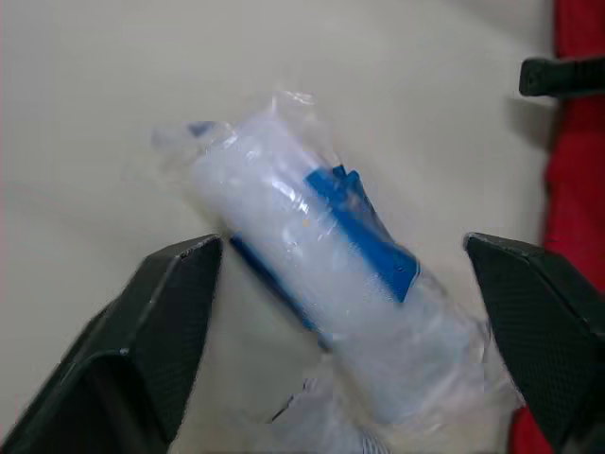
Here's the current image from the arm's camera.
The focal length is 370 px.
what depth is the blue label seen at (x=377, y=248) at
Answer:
About 9.6 cm.
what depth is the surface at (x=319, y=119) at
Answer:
About 12.0 cm.
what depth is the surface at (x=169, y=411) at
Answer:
About 6.7 cm.
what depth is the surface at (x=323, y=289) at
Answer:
About 9.5 cm.
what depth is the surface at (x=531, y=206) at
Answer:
About 14.5 cm.
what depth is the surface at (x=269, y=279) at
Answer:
About 10.3 cm.
